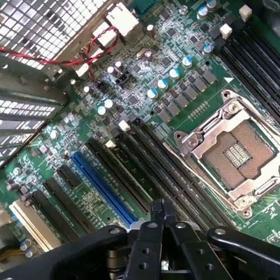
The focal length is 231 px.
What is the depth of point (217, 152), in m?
0.205
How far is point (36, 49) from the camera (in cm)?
16.6
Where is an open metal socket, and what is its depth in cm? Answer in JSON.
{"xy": [238, 155], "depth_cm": 20.4}
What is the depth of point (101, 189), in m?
0.216
